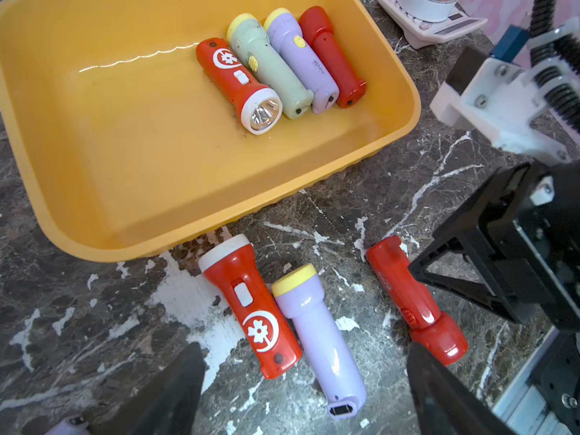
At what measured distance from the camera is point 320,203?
0.283m

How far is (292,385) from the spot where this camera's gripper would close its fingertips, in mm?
165

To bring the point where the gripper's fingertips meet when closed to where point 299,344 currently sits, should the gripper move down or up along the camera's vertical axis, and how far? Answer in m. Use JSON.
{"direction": "down", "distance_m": 0.061}

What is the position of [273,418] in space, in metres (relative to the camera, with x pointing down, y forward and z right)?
(0.168, 0.220, -0.014)

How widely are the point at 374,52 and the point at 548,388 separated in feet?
1.330

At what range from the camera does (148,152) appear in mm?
268

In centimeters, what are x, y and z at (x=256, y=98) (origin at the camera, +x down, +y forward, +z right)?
(-11.1, 24.5, -3.2)

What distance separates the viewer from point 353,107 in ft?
1.060

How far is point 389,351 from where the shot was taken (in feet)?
0.815

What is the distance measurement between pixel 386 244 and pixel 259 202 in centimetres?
13.9

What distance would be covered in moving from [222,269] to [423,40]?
423 millimetres

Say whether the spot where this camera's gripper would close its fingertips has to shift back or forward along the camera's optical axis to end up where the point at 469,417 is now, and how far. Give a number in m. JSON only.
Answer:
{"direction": "back", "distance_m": 0.036}

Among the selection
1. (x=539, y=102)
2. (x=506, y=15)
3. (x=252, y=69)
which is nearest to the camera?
(x=539, y=102)

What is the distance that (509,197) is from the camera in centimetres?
12.9

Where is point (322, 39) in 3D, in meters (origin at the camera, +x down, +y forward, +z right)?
(-0.210, 0.304, 0.042)

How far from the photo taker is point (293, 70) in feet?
0.953

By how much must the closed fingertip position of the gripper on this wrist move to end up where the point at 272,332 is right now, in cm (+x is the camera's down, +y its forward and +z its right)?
(4.1, 11.3, -2.0)

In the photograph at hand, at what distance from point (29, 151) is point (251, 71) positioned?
0.712 ft

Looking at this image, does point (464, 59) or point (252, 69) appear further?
point (252, 69)

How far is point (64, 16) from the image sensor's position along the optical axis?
9.47 inches

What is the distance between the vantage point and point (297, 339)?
23.0cm

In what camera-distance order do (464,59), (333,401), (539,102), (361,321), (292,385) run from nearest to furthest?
(539,102) < (464,59) < (333,401) < (292,385) < (361,321)

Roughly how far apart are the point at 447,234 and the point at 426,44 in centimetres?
35.1

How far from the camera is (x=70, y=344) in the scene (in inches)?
8.51

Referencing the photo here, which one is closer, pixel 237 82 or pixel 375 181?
pixel 237 82

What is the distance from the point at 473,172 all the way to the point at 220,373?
39.1 cm

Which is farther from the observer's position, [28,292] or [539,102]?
[28,292]
